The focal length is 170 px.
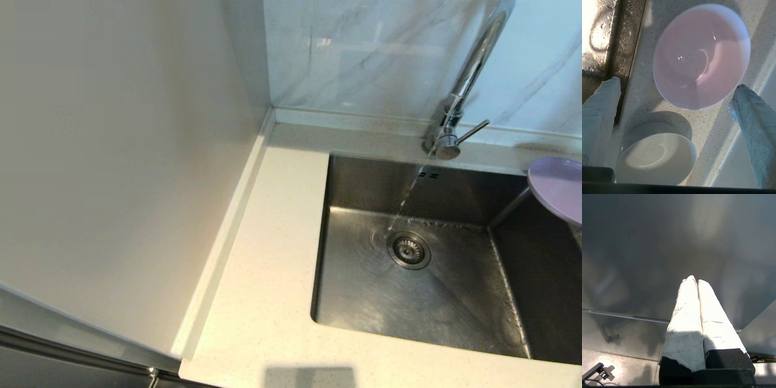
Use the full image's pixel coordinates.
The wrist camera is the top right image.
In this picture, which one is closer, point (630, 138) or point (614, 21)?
point (630, 138)

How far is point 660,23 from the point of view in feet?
0.73

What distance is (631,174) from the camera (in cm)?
27.0

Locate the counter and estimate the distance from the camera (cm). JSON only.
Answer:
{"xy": [638, 89], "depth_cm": 24.3}

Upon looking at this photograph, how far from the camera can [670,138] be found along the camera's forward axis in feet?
0.94

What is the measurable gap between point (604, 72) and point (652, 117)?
0.651ft

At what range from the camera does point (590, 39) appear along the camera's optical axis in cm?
35.7

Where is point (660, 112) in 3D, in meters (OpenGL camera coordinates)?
(-0.030, -0.023, -0.269)

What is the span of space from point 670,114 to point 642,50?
4.24 inches

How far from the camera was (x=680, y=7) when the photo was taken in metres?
0.22

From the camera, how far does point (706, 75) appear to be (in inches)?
10.30

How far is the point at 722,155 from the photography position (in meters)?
0.32

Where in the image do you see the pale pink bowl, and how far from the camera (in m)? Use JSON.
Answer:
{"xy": [701, 55], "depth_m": 0.255}

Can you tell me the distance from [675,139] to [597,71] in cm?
24.0

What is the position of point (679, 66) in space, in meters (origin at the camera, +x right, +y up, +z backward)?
(-0.001, 0.042, -0.245)

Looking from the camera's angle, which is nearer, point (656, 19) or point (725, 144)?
point (656, 19)

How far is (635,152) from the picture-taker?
272 mm

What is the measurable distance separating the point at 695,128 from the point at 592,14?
12.39 inches
